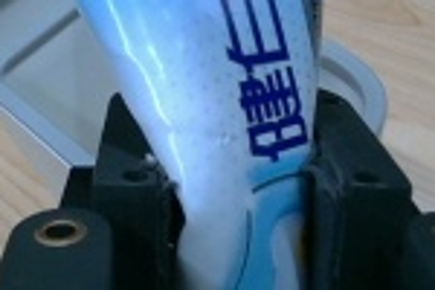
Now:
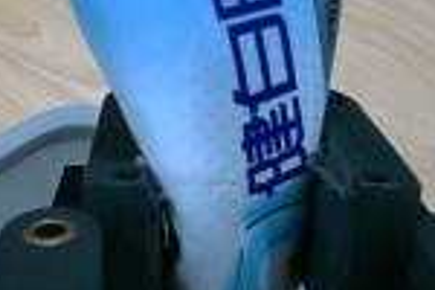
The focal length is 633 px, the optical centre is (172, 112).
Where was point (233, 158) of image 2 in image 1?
moved
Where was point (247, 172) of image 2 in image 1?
moved
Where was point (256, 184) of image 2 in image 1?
moved
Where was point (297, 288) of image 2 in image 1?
on the gripper
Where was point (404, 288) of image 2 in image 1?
on the gripper
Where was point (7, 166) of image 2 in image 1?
out of view
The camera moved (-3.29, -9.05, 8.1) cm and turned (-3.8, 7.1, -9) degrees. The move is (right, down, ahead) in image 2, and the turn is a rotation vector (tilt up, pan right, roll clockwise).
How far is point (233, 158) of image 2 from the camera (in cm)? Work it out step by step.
Match in image 1: it moved, so can't triangulate
Depth by eye ≈ 8.2 cm
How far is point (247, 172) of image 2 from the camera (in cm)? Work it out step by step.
Match in image 1: it moved, so can't triangulate
Depth by eye ≈ 8.3 cm
